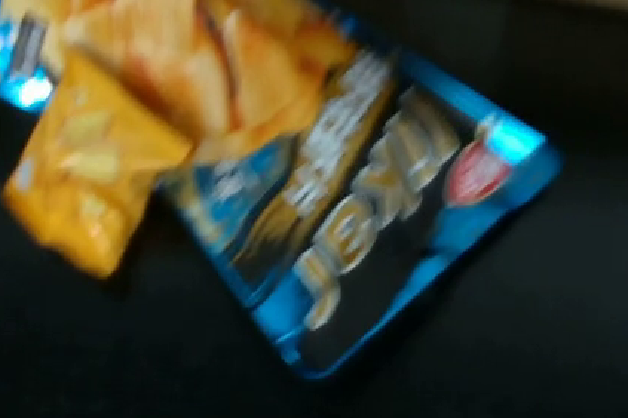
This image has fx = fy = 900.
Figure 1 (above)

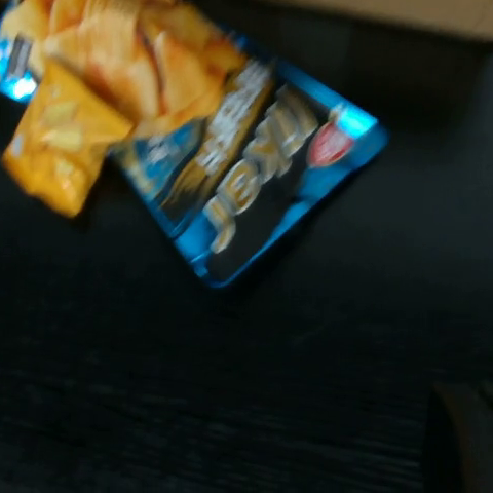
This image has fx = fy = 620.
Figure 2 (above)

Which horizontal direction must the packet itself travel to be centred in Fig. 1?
right

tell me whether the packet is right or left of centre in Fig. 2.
left

